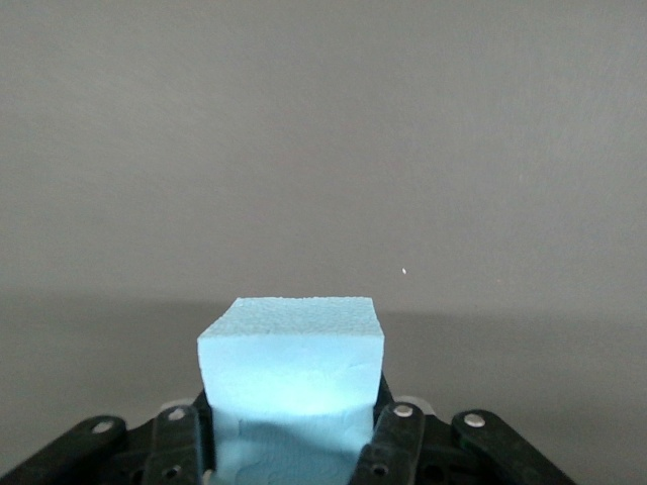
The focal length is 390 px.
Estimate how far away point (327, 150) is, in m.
0.30
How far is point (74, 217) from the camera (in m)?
0.30
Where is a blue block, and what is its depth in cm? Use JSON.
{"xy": [290, 366], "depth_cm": 11.4}
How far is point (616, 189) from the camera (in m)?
0.30
